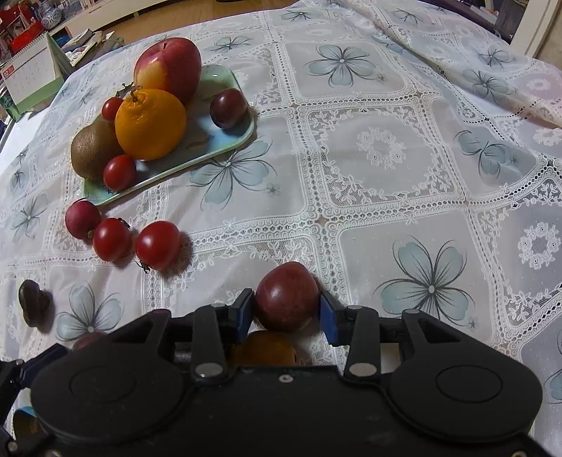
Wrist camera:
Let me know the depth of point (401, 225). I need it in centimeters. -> 18.3 centimeters.
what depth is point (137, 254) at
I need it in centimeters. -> 17.0 centimeters.
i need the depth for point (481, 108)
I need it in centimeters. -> 25.9 centimeters.
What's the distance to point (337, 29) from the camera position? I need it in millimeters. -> 316 millimeters.
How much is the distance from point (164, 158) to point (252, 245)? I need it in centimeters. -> 12.9 centimeters.
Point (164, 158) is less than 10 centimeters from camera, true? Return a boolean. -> False
